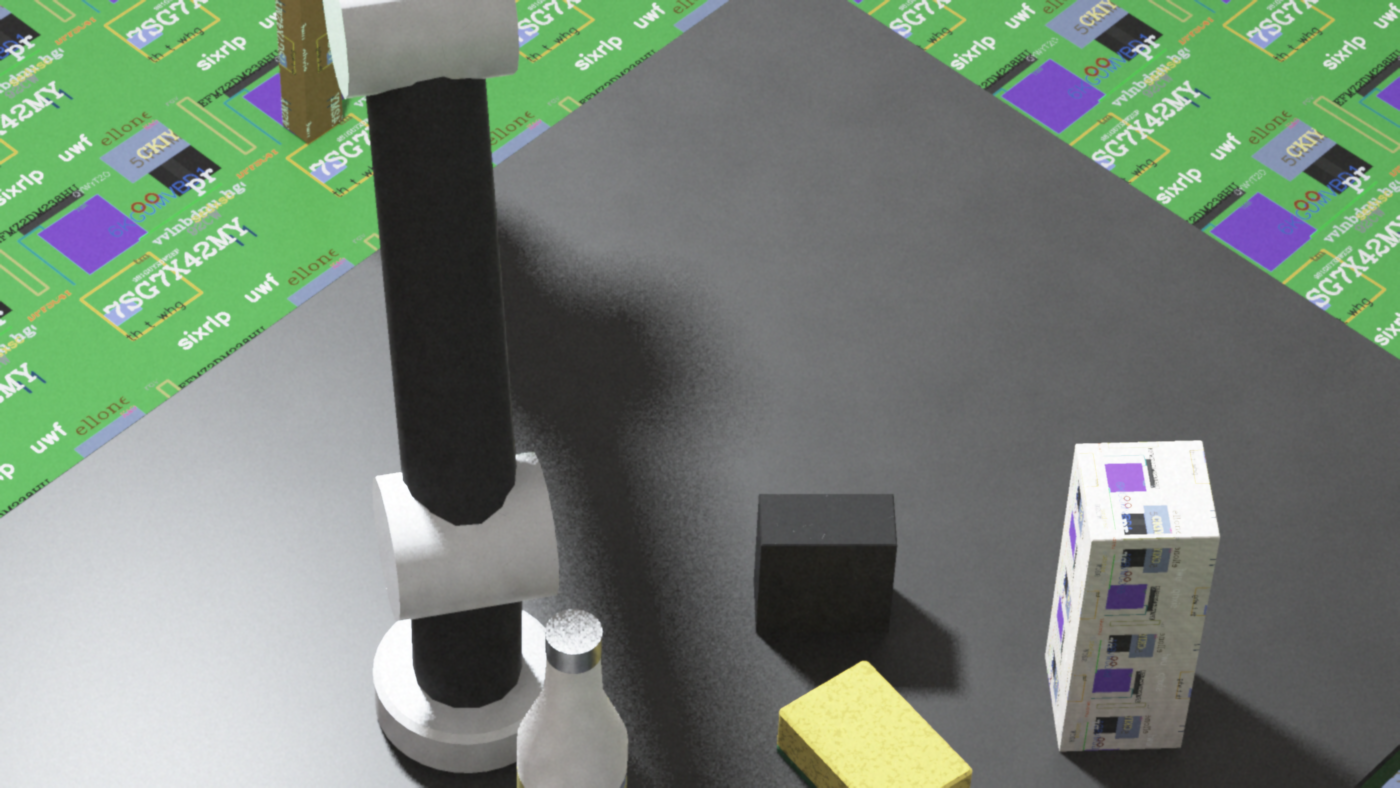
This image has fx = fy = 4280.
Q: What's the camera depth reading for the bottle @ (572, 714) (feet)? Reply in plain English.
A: The camera sees the bottle @ (572, 714) at a depth of 7.5 feet.
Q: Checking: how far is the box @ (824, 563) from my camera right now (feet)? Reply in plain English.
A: Measured from the camera, the box @ (824, 563) is 8.2 feet away.
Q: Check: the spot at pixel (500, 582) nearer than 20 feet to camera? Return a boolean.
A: true
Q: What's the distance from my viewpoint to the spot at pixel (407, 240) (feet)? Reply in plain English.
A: From the lens, the spot at pixel (407, 240) is about 7.4 feet away.
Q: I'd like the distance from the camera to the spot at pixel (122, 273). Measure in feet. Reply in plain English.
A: The spot at pixel (122, 273) appears at a camera distance of 13.1 feet.
